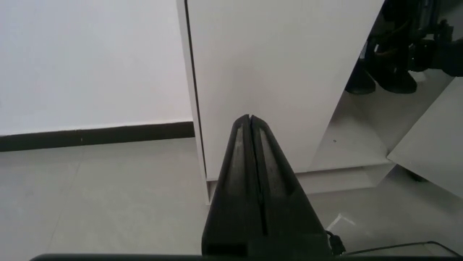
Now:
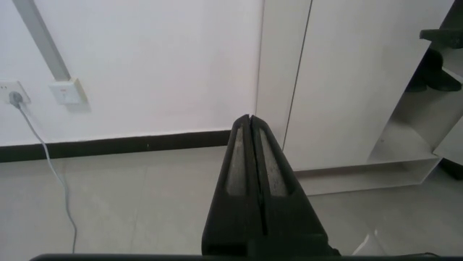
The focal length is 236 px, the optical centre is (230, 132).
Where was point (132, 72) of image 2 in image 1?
[38, 60]
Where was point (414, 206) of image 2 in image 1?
[365, 213]
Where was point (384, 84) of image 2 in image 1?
[309, 87]
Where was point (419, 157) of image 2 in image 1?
[372, 163]
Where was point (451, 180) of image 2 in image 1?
[412, 183]
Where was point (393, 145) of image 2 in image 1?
[347, 146]
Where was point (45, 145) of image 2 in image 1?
out of view
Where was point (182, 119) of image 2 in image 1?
[113, 112]
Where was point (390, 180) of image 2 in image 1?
[345, 183]
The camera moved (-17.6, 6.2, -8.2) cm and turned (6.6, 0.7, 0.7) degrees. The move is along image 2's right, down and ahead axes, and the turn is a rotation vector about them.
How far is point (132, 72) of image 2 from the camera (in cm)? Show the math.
Same point in image 1: (38, 60)
Lens distortion: small
Without the rotation = (38, 60) rotated by (-6.6, -0.7, -0.7) degrees = (38, 91)
Disparity in x = 38 − 132 = -94 px
Pixels from centre = 38 − 230 = -192 px
Depth = (focal length × move right − pixels from centre × move ahead) / disparity = (236 × (-17.6) − (-192) × (-8.2)) / (-94) = (-4153.6 − 1574.4) / (-94) = -5728 / (-94) = 60.9 cm
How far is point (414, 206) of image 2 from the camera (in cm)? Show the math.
Same point in image 1: (365, 213)
Lens distortion: small
Without the rotation = (365, 213) rotated by (-6.6, -0.7, -0.7) degrees = (369, 242)
Disparity in x = 369 − 414 = -45 px
Pixels from centre = 369 − 230 = 139 px
Depth = (focal length × move right − pixels from centre × move ahead) / disparity = (236 × (-17.6) − 139 × (-8.2)) / (-45) = (-4153.6 − (-1139.8)) / (-45) = -3013.8 / (-45) = 67.0 cm
